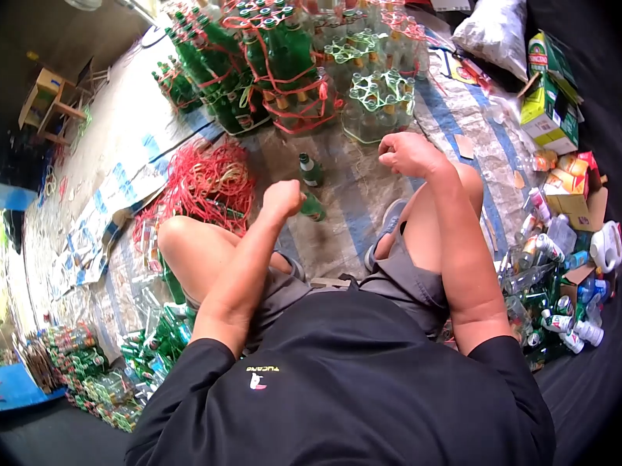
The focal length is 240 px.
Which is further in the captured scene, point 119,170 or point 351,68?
point 119,170

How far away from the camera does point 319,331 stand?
283 mm

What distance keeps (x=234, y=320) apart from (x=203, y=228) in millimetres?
206

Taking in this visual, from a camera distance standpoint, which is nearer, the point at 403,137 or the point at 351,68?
the point at 403,137

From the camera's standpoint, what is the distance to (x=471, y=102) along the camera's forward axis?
0.767 metres

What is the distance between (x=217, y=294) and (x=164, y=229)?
7.15 inches

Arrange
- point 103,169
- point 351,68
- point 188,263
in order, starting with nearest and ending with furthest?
point 188,263
point 351,68
point 103,169

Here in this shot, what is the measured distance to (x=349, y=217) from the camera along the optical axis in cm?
88.0

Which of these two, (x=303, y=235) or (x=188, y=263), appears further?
(x=303, y=235)

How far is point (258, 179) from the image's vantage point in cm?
94.7

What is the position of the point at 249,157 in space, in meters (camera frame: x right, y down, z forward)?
(-0.252, -0.309, 0.925)

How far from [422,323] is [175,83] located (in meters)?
1.262

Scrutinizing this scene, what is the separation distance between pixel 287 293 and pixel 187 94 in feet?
3.353

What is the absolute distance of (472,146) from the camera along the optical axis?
2.590 ft

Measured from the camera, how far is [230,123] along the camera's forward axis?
0.856m

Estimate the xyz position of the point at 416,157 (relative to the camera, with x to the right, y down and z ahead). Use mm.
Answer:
(168, -117, 337)

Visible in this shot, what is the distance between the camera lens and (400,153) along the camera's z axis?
0.364 m

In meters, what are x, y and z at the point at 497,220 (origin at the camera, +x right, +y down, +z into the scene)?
(0.759, -0.040, 0.750)

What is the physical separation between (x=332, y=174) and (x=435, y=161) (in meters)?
0.585

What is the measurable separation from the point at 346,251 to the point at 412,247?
44.9cm

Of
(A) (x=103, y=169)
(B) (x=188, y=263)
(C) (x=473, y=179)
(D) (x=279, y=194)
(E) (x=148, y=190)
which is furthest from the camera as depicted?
(A) (x=103, y=169)

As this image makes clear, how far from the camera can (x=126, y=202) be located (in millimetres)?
1032

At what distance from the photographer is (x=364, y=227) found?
0.865m
